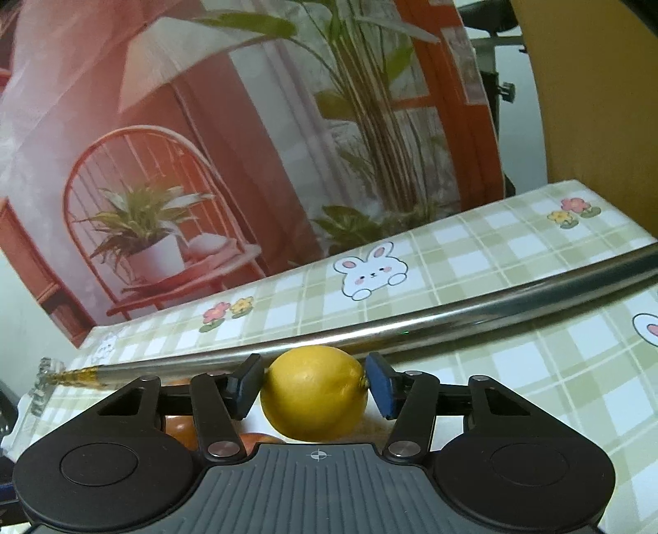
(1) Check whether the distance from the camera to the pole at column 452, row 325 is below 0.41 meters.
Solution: yes
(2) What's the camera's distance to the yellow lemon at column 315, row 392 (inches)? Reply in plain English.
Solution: The yellow lemon at column 315, row 392 sits 4.9 inches from the camera.
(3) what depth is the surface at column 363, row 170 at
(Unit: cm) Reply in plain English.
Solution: The estimated depth of the surface at column 363, row 170 from the camera is 50.1 centimeters.
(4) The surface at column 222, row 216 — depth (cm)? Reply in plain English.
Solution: The depth of the surface at column 222, row 216 is 55.2 centimeters.
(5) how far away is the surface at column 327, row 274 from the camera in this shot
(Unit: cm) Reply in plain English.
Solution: The camera is separated from the surface at column 327, row 274 by 35.4 centimeters.
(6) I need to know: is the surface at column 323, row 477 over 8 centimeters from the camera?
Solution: no
